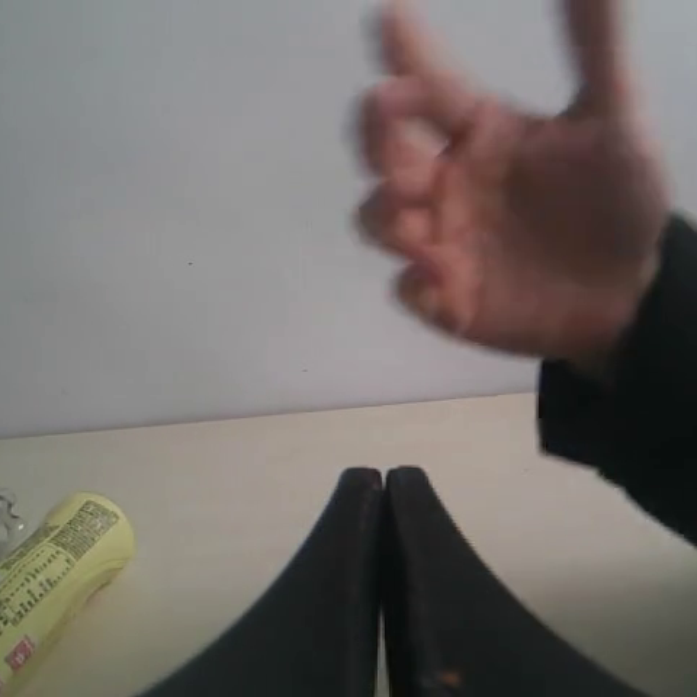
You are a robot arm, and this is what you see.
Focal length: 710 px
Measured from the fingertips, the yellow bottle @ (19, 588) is 377mm away.
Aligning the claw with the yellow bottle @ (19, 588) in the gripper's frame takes 204mm left and 214mm down.
